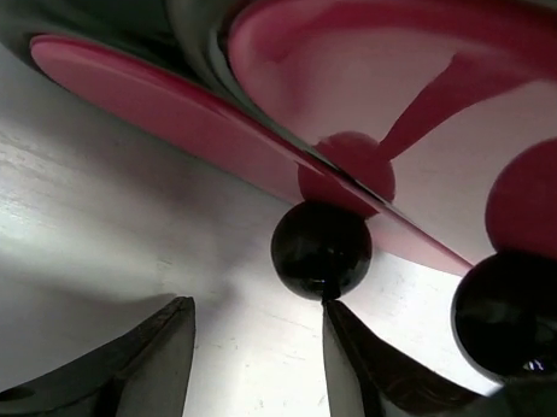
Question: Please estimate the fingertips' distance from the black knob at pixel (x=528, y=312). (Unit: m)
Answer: 0.080 meters

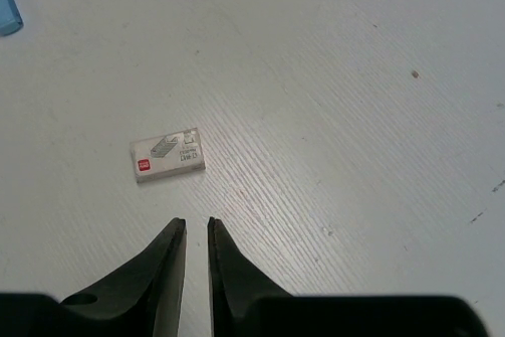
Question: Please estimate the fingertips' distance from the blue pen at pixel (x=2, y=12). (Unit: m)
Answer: 0.310 meters

